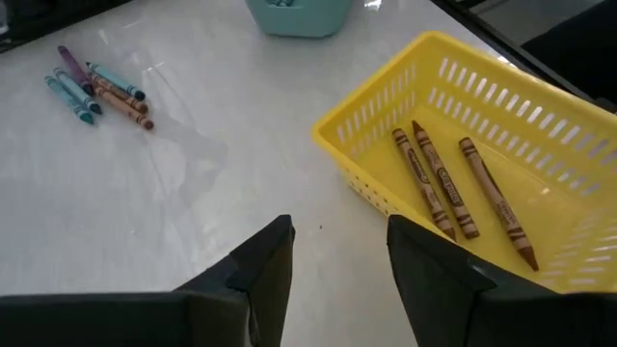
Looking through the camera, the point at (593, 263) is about 6.0 in away.
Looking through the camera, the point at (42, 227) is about 9.2 in away.
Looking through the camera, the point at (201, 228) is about 8.6 in away.
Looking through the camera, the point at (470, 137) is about 8.9 in away.
